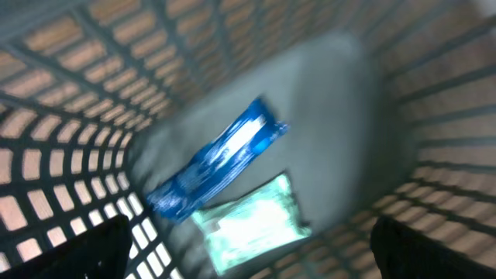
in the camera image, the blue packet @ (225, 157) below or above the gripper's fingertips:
above
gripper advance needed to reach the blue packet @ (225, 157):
202 millimetres
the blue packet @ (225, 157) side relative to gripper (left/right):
left
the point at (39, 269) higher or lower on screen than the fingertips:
lower
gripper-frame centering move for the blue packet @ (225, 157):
left 31 millimetres and down 86 millimetres
